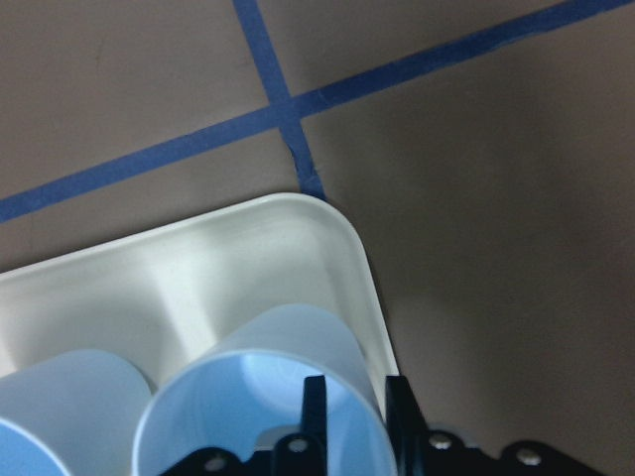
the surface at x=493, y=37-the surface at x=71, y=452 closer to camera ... surface at x=71, y=452
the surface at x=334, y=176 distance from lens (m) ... 0.211
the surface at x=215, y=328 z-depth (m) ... 0.216
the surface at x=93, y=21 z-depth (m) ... 0.204
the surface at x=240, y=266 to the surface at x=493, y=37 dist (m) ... 0.153
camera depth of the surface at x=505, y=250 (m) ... 0.214
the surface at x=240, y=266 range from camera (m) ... 0.212
